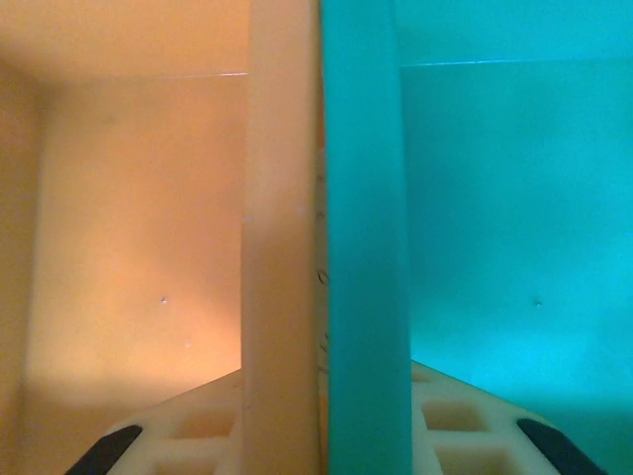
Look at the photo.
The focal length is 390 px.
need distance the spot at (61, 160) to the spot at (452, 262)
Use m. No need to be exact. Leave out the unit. 0.15
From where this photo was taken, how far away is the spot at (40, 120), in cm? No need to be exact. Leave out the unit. 14
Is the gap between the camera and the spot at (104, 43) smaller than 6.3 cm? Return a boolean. False
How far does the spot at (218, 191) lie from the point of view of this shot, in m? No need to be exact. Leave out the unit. 0.14
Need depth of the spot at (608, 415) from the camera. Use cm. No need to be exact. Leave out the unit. 11
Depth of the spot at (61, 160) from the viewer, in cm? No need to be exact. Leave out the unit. 14
